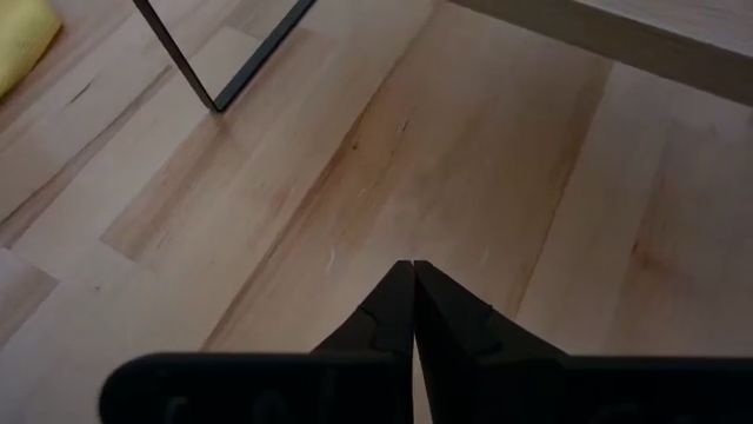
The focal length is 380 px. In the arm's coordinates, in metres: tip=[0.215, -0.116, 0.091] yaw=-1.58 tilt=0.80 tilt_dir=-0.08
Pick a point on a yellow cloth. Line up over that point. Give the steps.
Yellow cloth: at (30, 22)
Spot straight below the gripper: (387, 335)
Offset right in the picture ≈ -0.256 m
Offset up in the picture ≈ 0.214 m
Picture right, in the arm's axes = (cos(yaw), sin(yaw)) = (cos(-1.58), sin(-1.58)) = (-0.009, -1.000)
Picture up, in the arm's axes = (-sin(yaw), cos(yaw)) = (1.000, -0.009)
Move = offset right × picture right + offset up × picture up = -0.256 × (-0.009, -1.000) + 0.214 × (1.000, -0.009) = (0.216, 0.254) m
Target = tip + move = (0.215, -0.116) + (0.216, 0.254) = (0.431, 0.138) m
Length of the move = √(0.216² + 0.254²) = 0.333 m
Lined up already (within 0.02 m)? 0.333 ≥ 0.02, so no
